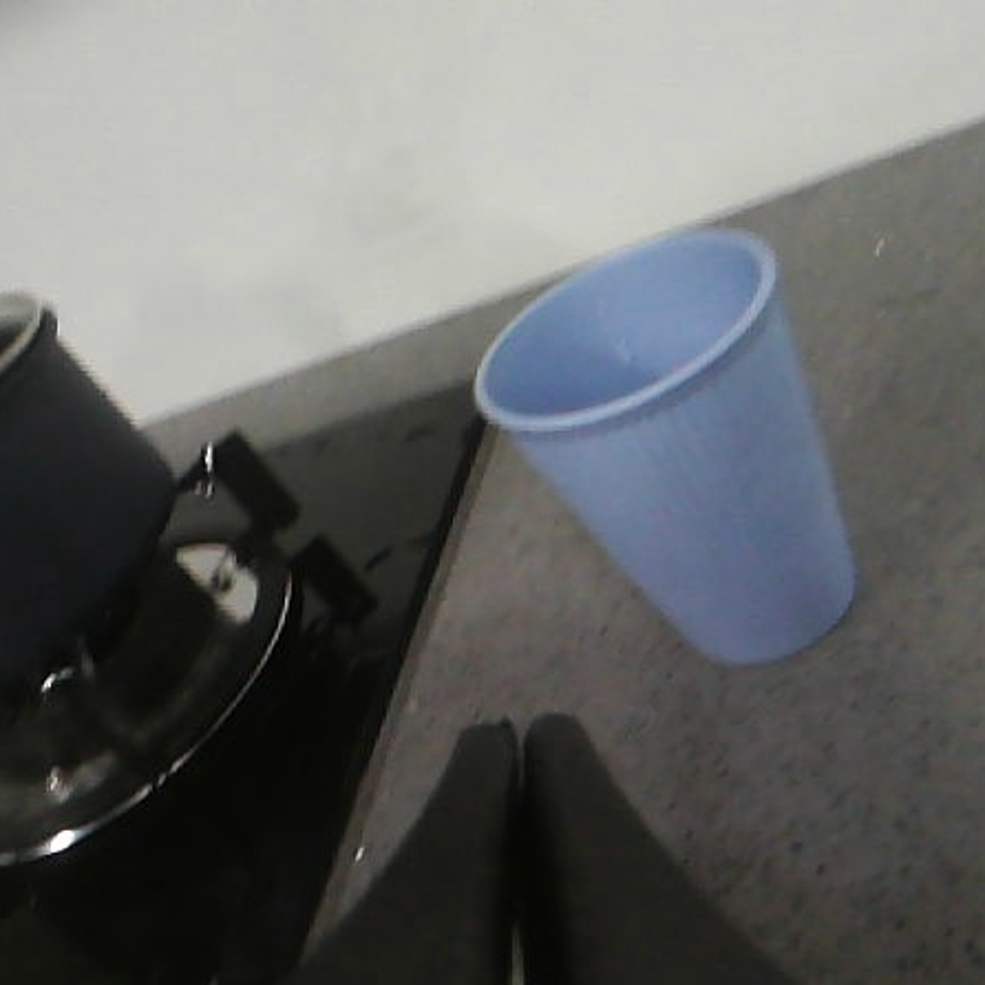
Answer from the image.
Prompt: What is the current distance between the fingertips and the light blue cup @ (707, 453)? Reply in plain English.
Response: Measured at the fingertips, my distance to the light blue cup @ (707, 453) is 14.9 centimetres.

